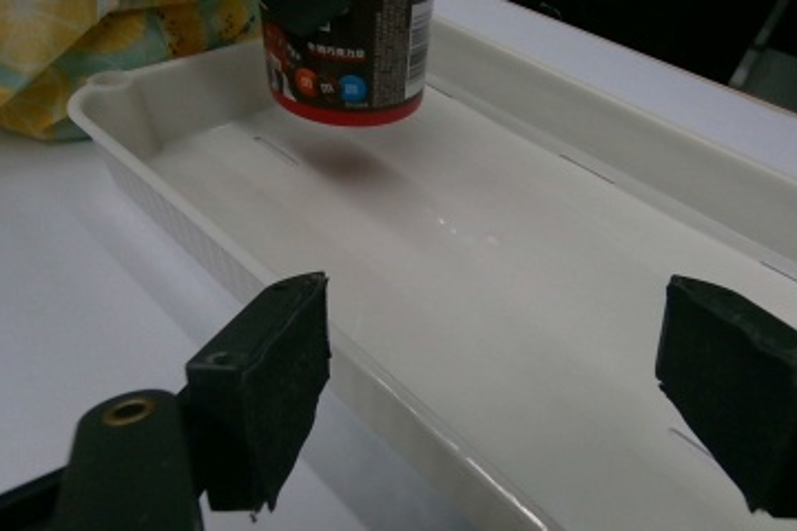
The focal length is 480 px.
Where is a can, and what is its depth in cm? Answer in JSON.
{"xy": [344, 45], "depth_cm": 17.3}
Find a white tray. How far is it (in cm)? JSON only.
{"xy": [501, 217], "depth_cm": 23.2}
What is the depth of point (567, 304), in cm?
19.9
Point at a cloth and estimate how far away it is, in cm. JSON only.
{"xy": [52, 40], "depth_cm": 20.0}
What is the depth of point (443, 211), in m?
0.230
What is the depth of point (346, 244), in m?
0.208
